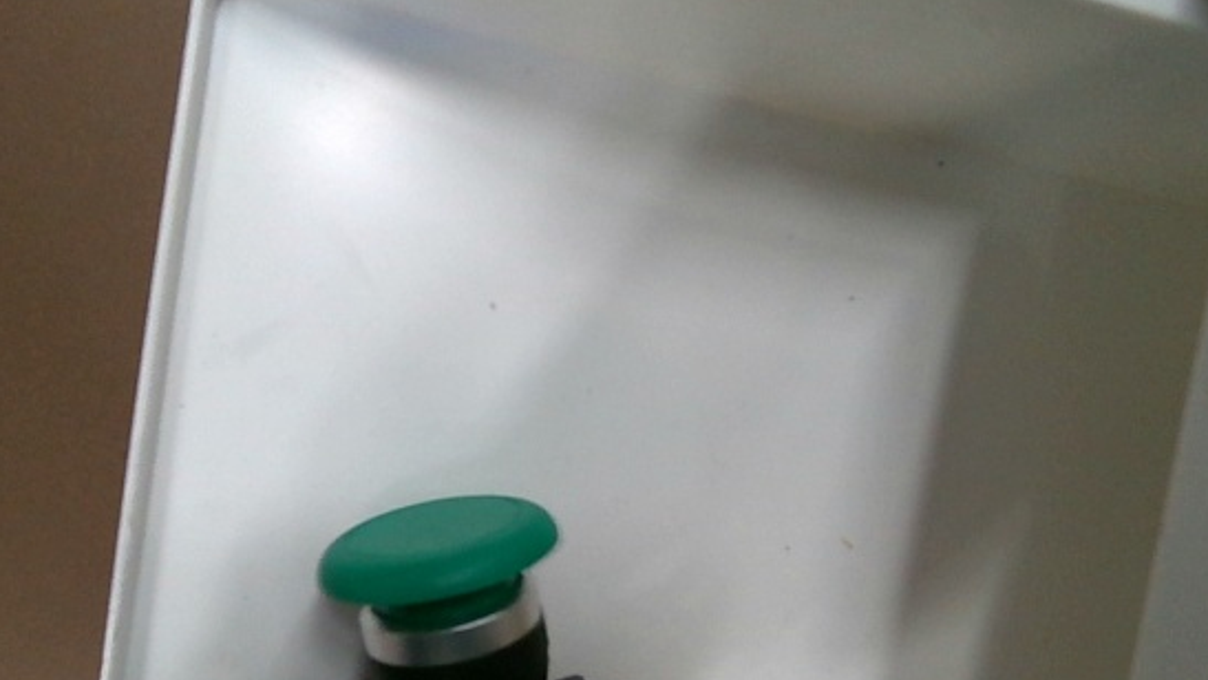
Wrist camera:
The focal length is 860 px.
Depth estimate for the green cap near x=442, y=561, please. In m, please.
0.120 m

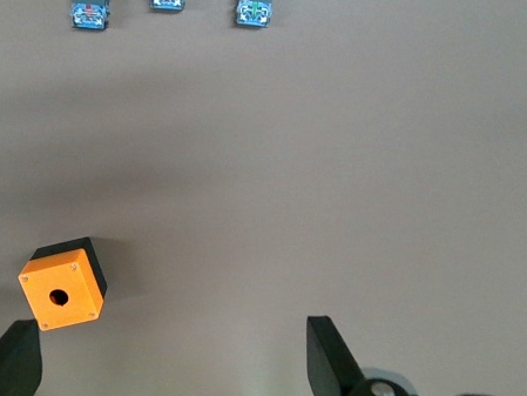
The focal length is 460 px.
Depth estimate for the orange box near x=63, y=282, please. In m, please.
0.509 m

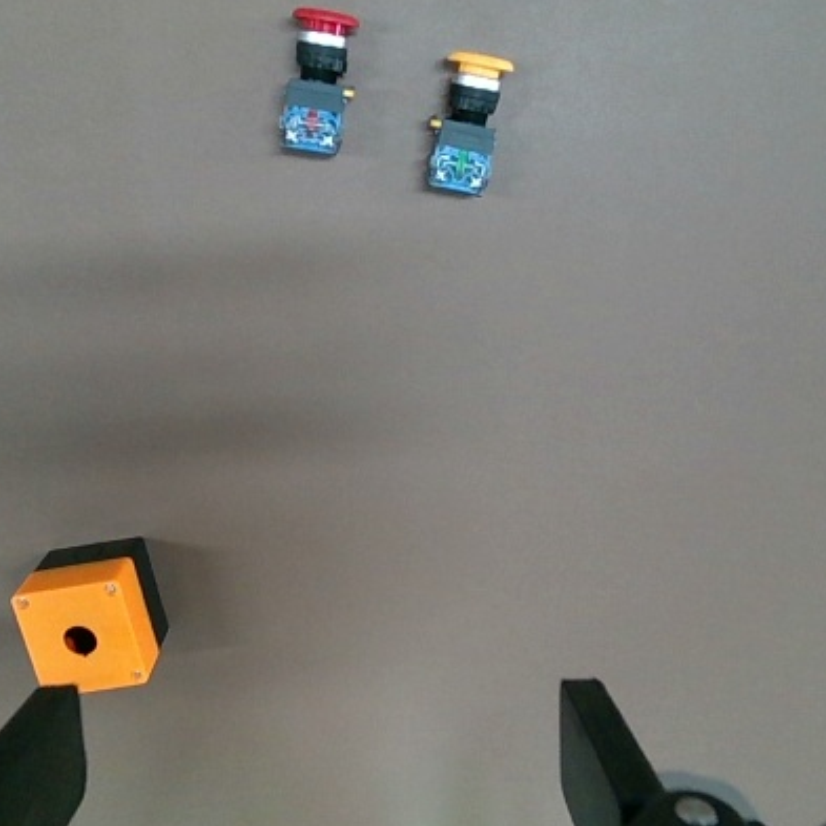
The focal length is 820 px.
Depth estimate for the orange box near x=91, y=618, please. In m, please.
0.516 m

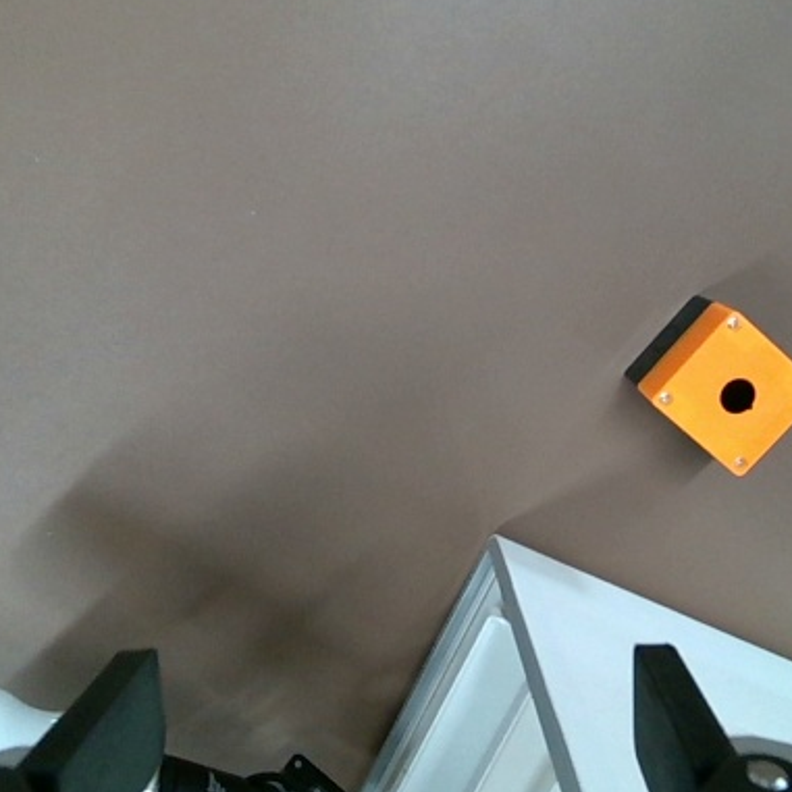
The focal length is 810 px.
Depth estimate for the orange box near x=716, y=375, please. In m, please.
0.468 m

